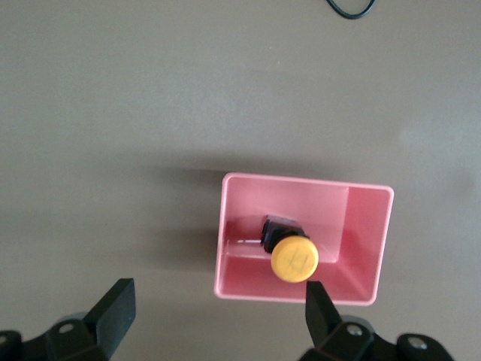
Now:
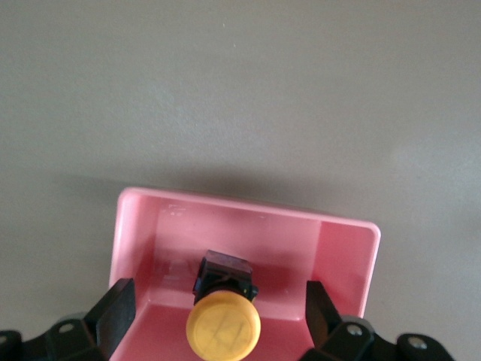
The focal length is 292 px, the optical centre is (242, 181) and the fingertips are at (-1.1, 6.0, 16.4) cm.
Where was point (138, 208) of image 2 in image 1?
[228, 187]
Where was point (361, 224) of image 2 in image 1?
[379, 187]
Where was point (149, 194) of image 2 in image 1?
[237, 176]
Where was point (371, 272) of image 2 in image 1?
[387, 223]
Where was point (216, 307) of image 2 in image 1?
[290, 245]
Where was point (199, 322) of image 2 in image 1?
[280, 255]
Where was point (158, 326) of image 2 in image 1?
[238, 269]
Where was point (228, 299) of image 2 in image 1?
[297, 240]
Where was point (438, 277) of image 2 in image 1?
[437, 225]
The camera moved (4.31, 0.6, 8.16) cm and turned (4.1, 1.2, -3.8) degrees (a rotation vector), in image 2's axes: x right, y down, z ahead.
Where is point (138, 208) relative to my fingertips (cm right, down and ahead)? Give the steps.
In image 1: (228, 187)
Lens distortion: small
Without the rotation = (228, 187) rotated by (-4.1, -1.2, 3.8) degrees = (221, 207)
Shift in x = 221 - 138 = 83 px
Pixels from centre = 221 - 242 = -21 px
Depth = (focal length * move right - pixels from centre * move ahead) / shift = (292 * 4.31 - (-21) * 8.16) / 83 = (1258.52 - (-171.36)) / 83 = 1429.88 / 83 = 17.2 cm
Right of the camera = (x - centre x) * depth / focal length = (138 - 242) * 17.2 / 292 = -6.1 cm
Down from the camera = (y - centre y) * depth / focal length = (208 - 181) * 17.2 / 292 = 1.6 cm
From the fingertips = (right, down, depth) - fingertips = (-6.1, 1.6, 17.2) - (-1.1, 6.0, 16.4) = (-5.0, -4.4, 0.8) cm
Would closing now pinch that exact spot? no
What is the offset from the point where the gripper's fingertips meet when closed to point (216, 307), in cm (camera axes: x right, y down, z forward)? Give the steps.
In image 1: (290, 245)
Lens distortion: small
Without the rotation = (290, 245) rotated by (-4.1, -1.2, 3.8) degrees = (279, 270)
Shift in x = 279 - 216 = 63 px
Pixels from centre = 279 - 242 = 37 px
Depth = (focal length * move right - pixels from centre * move ahead) / shift = (292 * 4.31 - 37 * 8.16) / 63 = (1258.52 - 301.92) / 63 = 956.6 / 63 = 15.2 cm
Right of the camera = (x - centre x) * depth / focal length = (216 - 242) * 15.2 / 292 = -1.4 cm
Down from the camera = (y - centre y) * depth / focal length = (307 - 181) * 15.2 / 292 = 6.6 cm
From the fingertips = (right, down, depth) - fingertips = (-1.4, 6.6, 15.2) - (-1.1, 6.0, 16.4) = (-0.3, 0.6, -1.2) cm
Would closing now pinch that exact spot? yes
